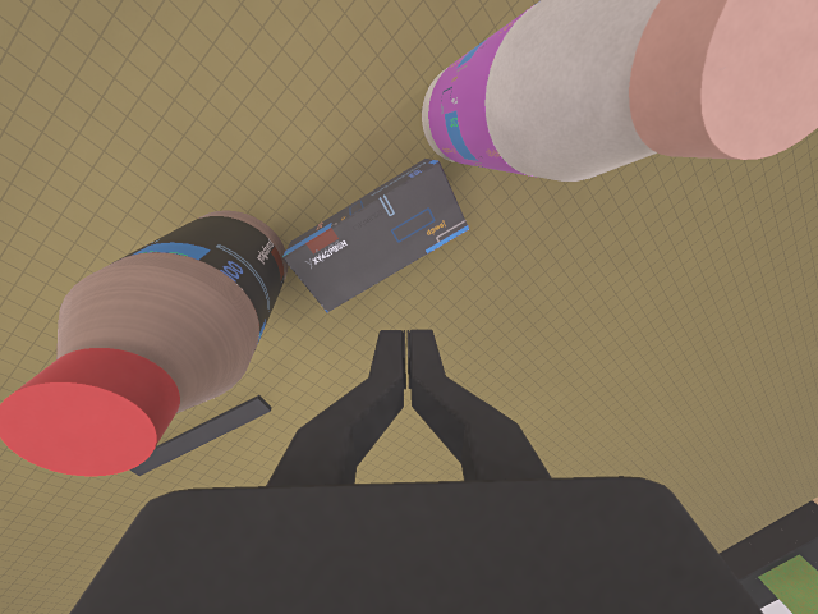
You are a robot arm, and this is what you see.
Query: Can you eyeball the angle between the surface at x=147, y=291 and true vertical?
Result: approx. 31°
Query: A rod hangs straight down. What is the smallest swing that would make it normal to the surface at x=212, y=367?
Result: approx. 60°
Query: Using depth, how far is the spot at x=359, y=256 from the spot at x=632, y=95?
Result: approx. 12.5 centimeters
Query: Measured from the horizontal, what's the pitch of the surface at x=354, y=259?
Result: approx. 0°
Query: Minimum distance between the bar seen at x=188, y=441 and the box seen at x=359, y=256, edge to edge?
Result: approx. 9.6 centimeters
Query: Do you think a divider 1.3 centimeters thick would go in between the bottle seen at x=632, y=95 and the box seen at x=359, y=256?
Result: no
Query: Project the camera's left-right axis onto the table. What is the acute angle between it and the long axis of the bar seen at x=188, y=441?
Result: approx. 25°
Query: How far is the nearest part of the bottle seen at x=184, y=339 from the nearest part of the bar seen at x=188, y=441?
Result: approx. 7.2 centimeters
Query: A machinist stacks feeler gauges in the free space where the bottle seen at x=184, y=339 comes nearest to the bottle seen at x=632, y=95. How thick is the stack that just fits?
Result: approx. 9.8 centimeters
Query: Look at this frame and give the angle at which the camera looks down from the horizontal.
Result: approx. 61°
